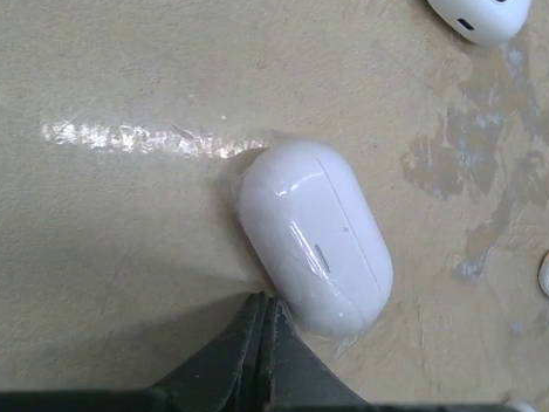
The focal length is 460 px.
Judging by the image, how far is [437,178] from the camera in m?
0.191

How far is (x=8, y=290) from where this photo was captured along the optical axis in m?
0.117

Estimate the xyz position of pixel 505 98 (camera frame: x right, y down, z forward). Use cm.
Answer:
(10.9, -5.0, 21.3)

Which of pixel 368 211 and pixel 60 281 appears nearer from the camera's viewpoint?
pixel 60 281

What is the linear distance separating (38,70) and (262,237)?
73 millimetres

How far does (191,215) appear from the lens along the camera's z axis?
0.140 metres

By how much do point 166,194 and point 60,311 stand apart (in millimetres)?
43

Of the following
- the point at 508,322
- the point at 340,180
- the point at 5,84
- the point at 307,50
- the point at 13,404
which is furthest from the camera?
the point at 508,322

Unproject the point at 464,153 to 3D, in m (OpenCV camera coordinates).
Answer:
(0.084, -0.023, 0.200)

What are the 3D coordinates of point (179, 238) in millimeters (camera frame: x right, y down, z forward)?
(-28, 10, 138)

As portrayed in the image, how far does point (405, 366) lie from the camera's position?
7.22 inches

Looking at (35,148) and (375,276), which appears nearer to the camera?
(35,148)

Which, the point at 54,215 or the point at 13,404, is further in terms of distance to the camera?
the point at 54,215

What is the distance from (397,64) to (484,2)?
39 mm

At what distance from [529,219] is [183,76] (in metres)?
0.183

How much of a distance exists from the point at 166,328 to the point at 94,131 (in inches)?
2.36

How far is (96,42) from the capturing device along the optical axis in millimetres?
127

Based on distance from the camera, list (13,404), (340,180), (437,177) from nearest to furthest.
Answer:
(13,404) → (340,180) → (437,177)

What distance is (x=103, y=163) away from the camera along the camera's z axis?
0.420ft

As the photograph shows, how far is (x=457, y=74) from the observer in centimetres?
19.7

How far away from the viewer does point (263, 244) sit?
0.134m

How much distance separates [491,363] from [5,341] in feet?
0.661

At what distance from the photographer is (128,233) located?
0.429 feet
